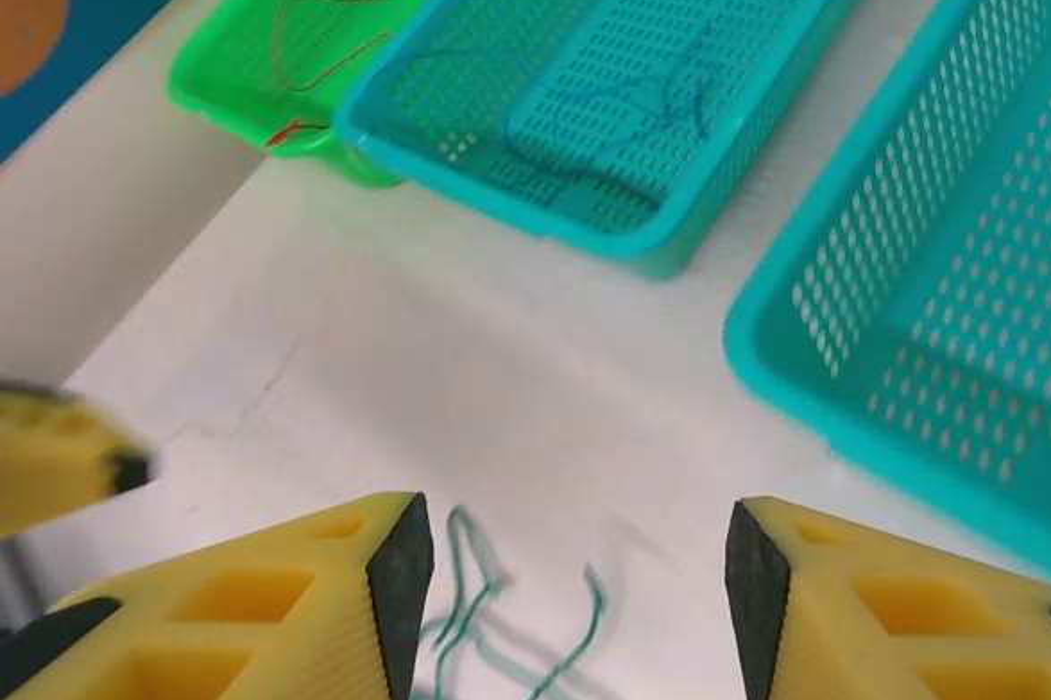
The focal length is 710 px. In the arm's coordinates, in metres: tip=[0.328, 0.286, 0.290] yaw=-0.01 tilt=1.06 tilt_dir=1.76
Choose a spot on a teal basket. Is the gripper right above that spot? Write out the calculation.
Teal basket: pixel (940, 312)
Spot straight below the gripper: (777, 662)
Gap right in the picture ≈ 0.106 m
Gap up in the picture ≈ 0.158 m
Picture right, in the arm's axes = (cos(yaw), sin(yaw)) = (cos(-0.01), sin(-0.01)) = (1.000, -0.010)
Picture up, in the arm's axes = (-sin(yaw), cos(yaw)) = (0.010, 1.000)
Move = gap right * picture right + gap up * picture up = 0.106 * (1.000, -0.010) + 0.158 * (0.010, 1.000) = (0.108, 0.157) m
Target = tip + move = (0.328, 0.286) + (0.108, 0.157) = (0.436, 0.443) m
Distance to move = sqrt(0.108^2 + 0.157^2) = 0.191 m
Lined up (within 0.02 m)? 0.191 >= 0.02, so no
